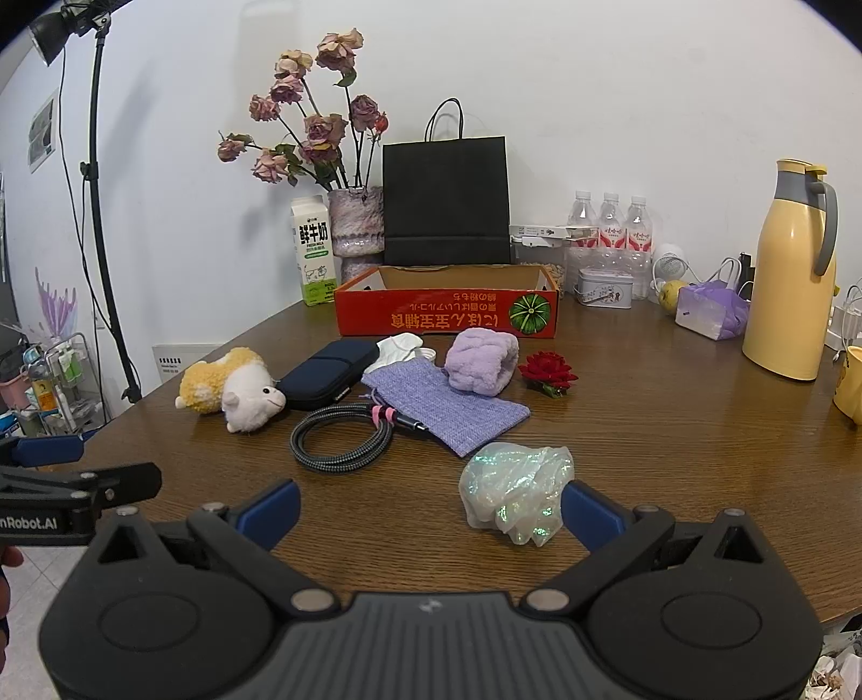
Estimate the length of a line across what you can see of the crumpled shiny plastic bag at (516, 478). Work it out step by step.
Real size ~ 5.7 cm
Endpoints: (512, 541), (519, 444)
Size in pixels = sqrt((519 - 512)**2 + (541 - 444)**2) = 97 px
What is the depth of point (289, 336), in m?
0.65
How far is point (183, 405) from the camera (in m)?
0.38
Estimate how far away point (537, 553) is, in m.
0.22
